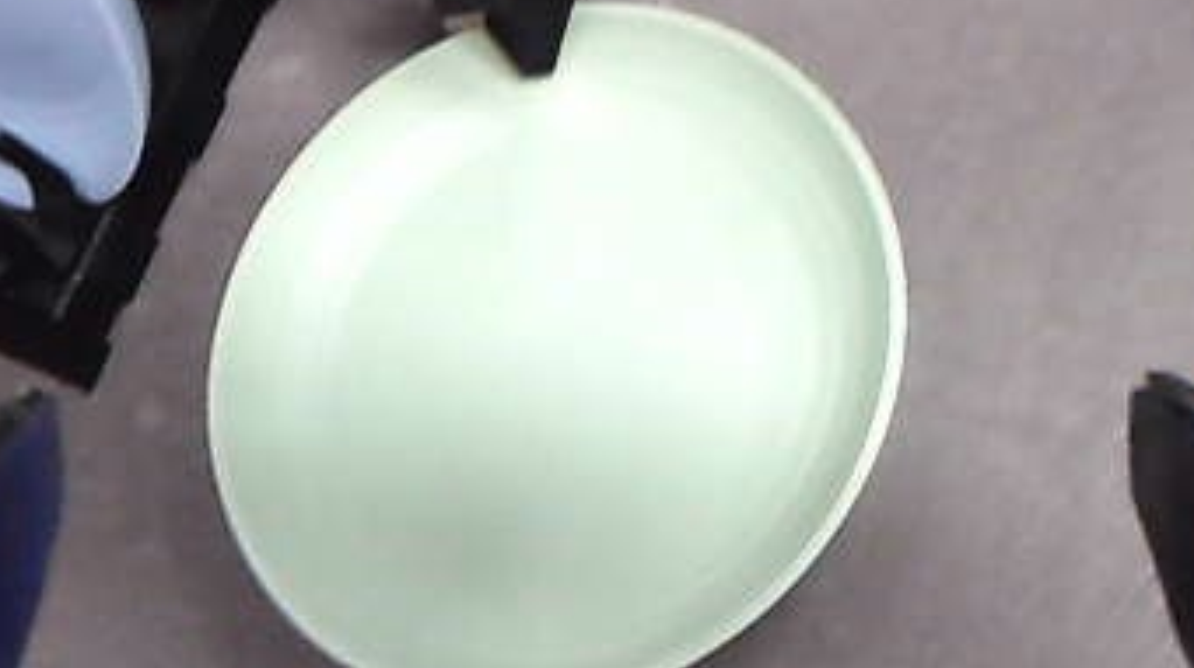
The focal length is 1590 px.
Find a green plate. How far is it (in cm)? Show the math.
Pixel: (558, 361)
Opposite edges: (291, 623), (821, 94)
Size in the image = √((821 − 291)² + (623 − 94)²) = 749 px
True size ≈ 20.2 cm
Depth = focal length × true size / size in the image = 1590 × 20.2 / 749 = 42.9 cm
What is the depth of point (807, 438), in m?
0.412
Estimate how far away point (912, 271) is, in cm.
43.1
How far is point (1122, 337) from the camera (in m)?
0.405
